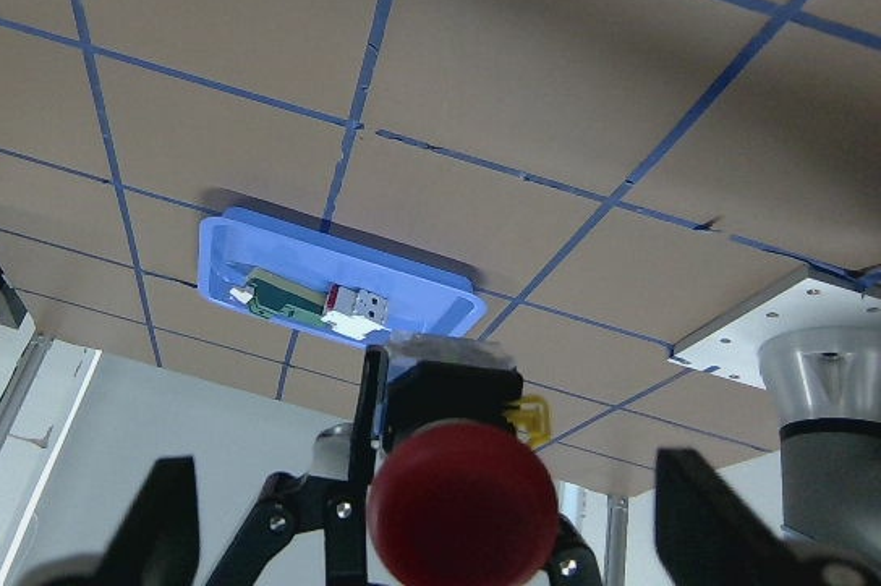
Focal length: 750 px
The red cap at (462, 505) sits 0.012 meters from the gripper's fingertips.
